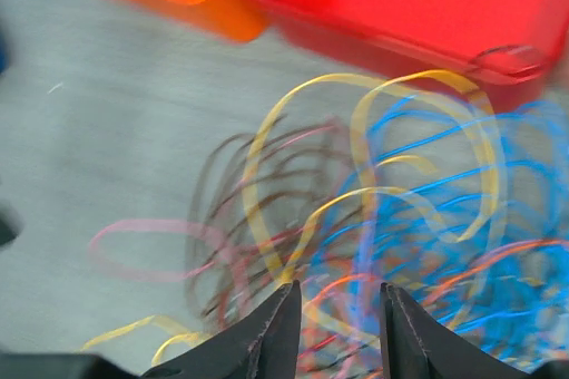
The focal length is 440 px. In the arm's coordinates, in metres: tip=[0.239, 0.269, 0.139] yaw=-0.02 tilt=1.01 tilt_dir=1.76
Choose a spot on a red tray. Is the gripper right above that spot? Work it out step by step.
Red tray: pixel (494, 31)
Going straight down, the gripper lands at: (405, 295)
Error right in the image: about 0.055 m
Error up in the image: about 0.157 m
Image right, in the arm's axes = (cos(yaw), sin(yaw)) = (cos(-0.02), sin(-0.02)) = (1.000, -0.020)
Image up, in the arm's axes = (-sin(yaw), cos(yaw)) = (0.020, 1.000)
Move = error right * image right + error up * image up = 0.055 * (1.000, -0.020) + 0.157 * (0.020, 1.000) = (0.058, 0.156) m
New position = tip + move = (0.239, 0.269) + (0.058, 0.156) = (0.297, 0.425) m
Length of the move = sqrt(0.058^2 + 0.156^2) = 0.166 m
Lined up (within 0.02 m)? 0.166 >= 0.02, so no
